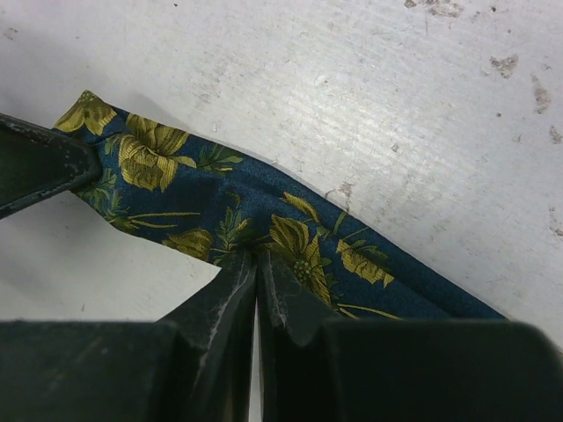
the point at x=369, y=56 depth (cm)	14
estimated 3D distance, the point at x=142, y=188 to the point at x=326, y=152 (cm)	7
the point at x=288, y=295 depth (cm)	10
